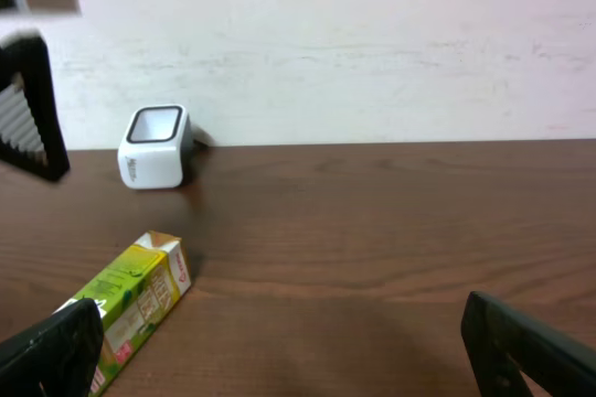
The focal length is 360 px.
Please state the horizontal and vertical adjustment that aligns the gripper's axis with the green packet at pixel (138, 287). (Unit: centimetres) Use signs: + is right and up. -10.4, -10.3
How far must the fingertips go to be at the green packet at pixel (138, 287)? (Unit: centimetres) 20.6
